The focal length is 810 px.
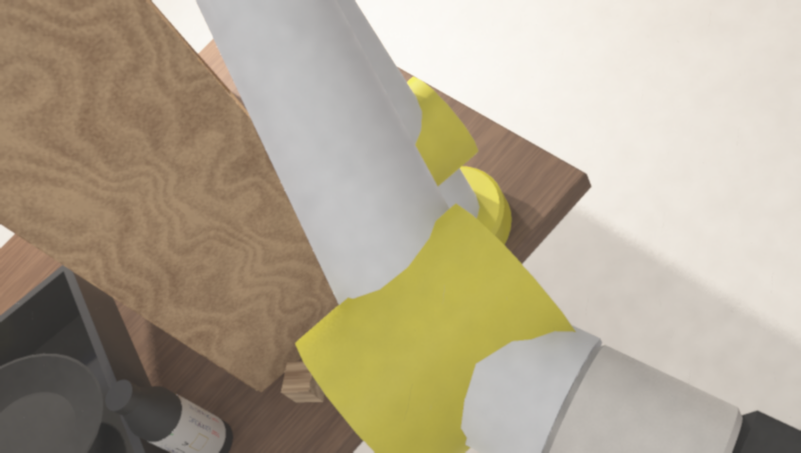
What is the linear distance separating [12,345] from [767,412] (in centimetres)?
110.1

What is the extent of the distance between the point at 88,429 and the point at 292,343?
0.834 feet

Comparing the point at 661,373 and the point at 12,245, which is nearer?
the point at 661,373

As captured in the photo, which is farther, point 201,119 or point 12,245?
point 12,245

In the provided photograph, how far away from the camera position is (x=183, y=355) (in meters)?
0.952

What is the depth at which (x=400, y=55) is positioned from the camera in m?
2.017

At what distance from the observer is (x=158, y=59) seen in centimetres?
58.8

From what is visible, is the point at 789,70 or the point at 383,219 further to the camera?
the point at 789,70

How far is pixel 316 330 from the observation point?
386 millimetres

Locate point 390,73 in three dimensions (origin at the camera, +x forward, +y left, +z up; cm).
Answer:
(68.1, 0.8, 12.9)

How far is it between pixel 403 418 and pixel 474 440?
0.122 feet

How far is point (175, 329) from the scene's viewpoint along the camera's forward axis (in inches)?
29.77

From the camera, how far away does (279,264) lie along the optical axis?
0.781m

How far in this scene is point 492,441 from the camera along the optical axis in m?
0.359

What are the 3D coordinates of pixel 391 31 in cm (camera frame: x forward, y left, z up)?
(207.4, 2.3, 49.8)

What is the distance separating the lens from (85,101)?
576 millimetres

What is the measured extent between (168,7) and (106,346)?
186.9cm
